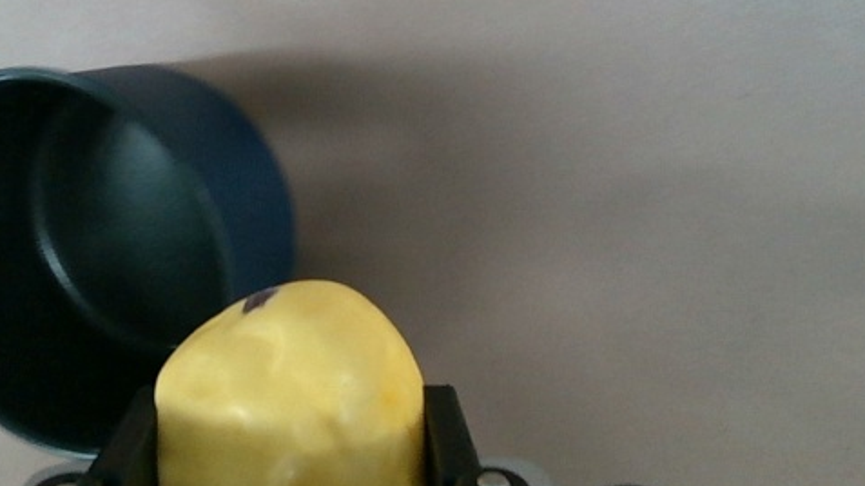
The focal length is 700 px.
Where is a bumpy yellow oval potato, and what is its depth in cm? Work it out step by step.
Position in the image: (292, 399)
Edges: (160, 437), (421, 437)
Span in pixels = 421 - 160 = 261 px
Physical span ≈ 5.1 cm
Distance from the camera = focal length × physical span / span in pixels = 700 × 5.1 / 261 = 13.7 cm
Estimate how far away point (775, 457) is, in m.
0.29
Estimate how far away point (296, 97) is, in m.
0.33
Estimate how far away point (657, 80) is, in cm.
27.7
